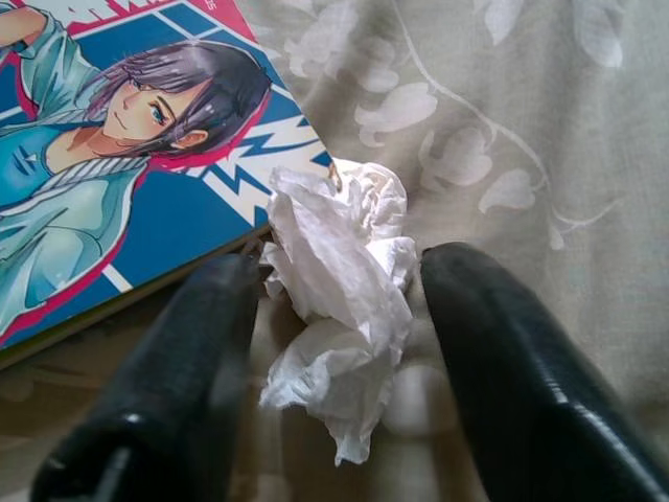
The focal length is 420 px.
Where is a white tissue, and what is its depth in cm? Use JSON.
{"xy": [342, 258], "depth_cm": 9.4}
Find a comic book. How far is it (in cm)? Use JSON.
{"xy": [150, 119], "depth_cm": 12.2}
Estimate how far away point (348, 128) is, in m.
0.131
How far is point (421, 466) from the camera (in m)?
0.102
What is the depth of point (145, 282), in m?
0.105
